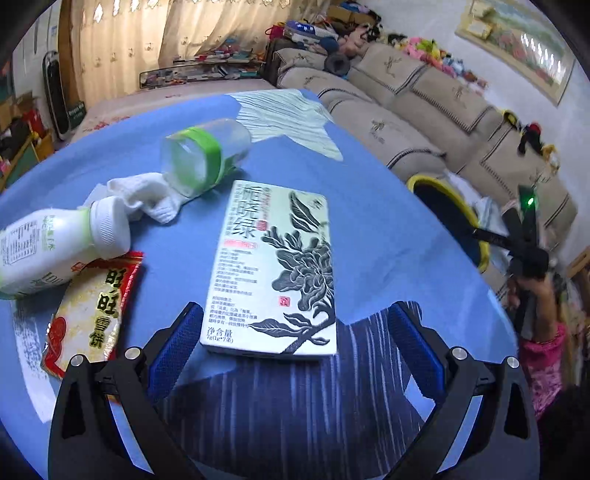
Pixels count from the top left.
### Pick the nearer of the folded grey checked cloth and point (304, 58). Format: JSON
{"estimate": null}

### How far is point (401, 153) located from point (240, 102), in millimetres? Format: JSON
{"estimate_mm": 924}

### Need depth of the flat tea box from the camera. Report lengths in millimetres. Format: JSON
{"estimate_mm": 127}

